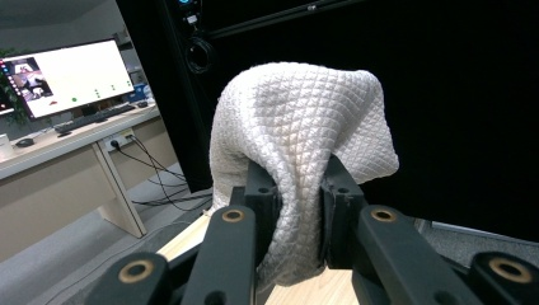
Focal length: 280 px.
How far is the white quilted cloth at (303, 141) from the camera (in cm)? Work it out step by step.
Real span ≈ 7.2 cm
Opposite edges: (301, 64), (307, 278)
Span in the image = √((307 − 301)² + (278 − 64)²) = 214 px
Distance = focal length × real span ÷ span in the image = 280 × 7.2 ÷ 214 = 9.4 cm
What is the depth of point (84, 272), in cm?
155.3
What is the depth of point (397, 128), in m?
1.05
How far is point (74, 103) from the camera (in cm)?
166.9
